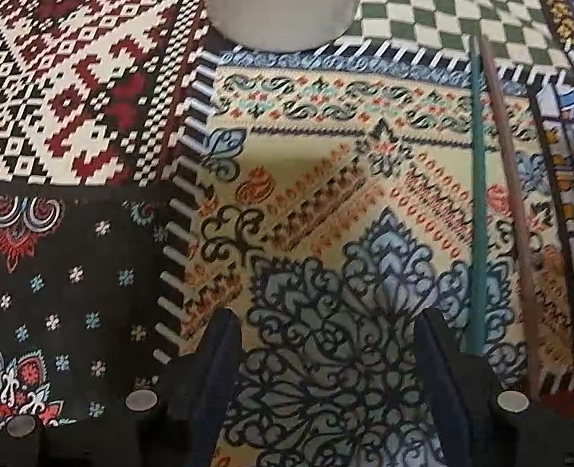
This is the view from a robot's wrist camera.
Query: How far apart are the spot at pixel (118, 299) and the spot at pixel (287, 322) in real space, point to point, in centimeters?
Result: ~6.6 cm
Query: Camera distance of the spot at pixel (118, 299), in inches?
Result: ~6.1 in
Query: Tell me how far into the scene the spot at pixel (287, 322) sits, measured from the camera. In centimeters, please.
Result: ~15.6 cm
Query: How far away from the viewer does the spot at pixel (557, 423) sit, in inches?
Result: ~2.5 in
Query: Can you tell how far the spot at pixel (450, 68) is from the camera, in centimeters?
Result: ~19.9 cm
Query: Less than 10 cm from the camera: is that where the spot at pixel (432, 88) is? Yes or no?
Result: no
